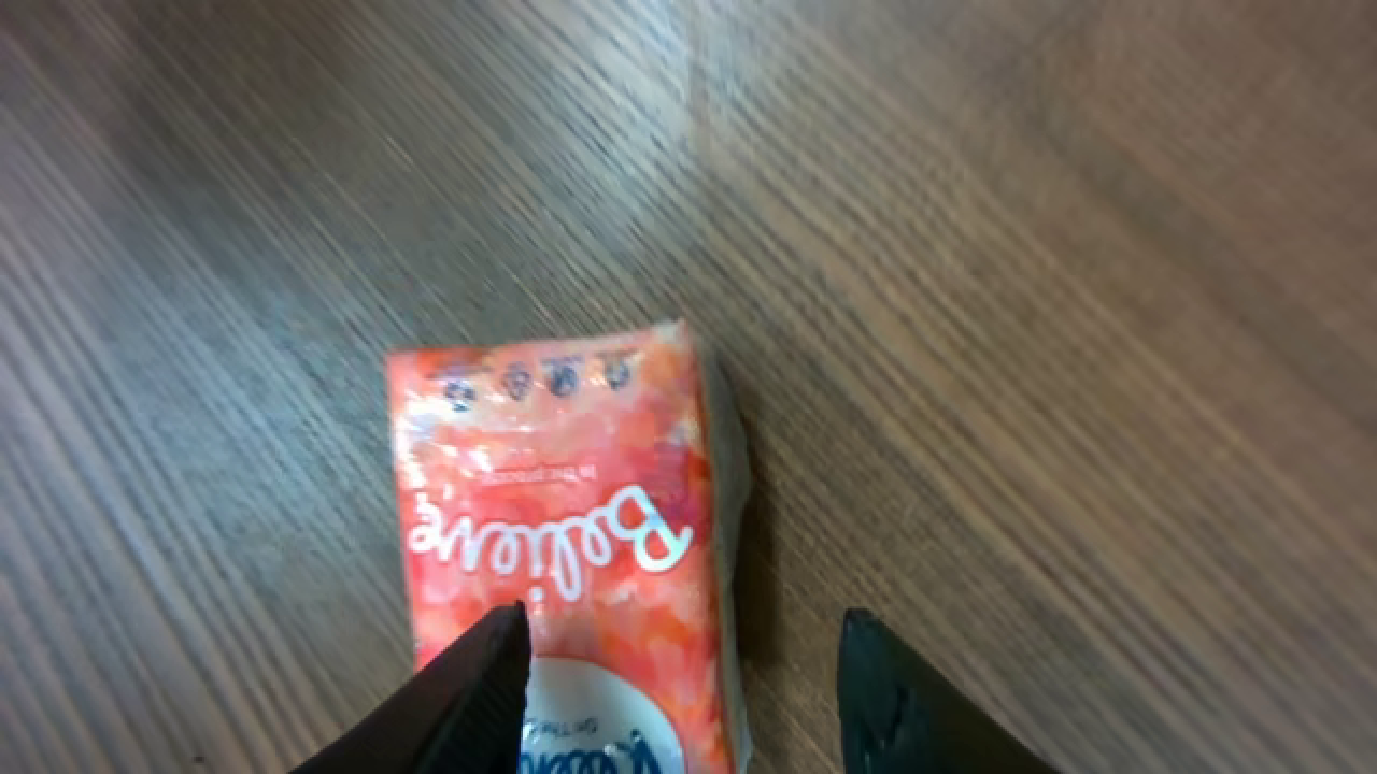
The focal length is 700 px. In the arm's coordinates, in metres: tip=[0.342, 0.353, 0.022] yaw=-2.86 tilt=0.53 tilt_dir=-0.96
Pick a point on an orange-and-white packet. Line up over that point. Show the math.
Orange-and-white packet: pixel (571, 448)
Where the gripper would land: (680, 640)
Offset right in the image ~ -0.013 m
Offset up in the image ~ 0.026 m
Image right, in the arm's axes = (cos(yaw), sin(yaw)) = (cos(-2.86), sin(-2.86)) = (-0.961, -0.278)
Image up, in the arm's axes = (-sin(yaw), cos(yaw)) = (0.278, -0.961)
Move = offset right * image right + offset up * image up = -0.013 * (-0.961, -0.278) + 0.026 * (0.278, -0.961) = (0.020, -0.021) m
Target = tip + move = (0.342, 0.353) + (0.020, -0.021) = (0.362, 0.332) m
Distance to move = sqrt(0.020**2 + (-0.021)**2) = 0.029 m
Lined up to begin with (within 0.02 m)? 0.029 >= 0.02, so no
